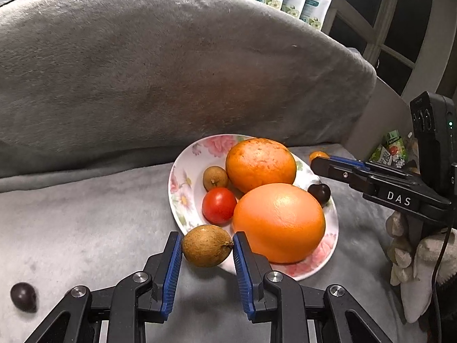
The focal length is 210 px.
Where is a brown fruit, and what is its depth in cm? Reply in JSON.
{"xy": [207, 245], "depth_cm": 10.8}
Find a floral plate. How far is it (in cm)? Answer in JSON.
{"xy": [186, 189], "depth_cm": 18.7}
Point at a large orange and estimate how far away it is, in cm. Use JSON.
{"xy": [282, 221], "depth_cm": 13.4}
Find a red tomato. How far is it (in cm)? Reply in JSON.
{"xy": [220, 201], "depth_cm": 17.7}
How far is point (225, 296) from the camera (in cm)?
14.7
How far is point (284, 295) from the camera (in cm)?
6.4
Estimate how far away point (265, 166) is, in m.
0.177
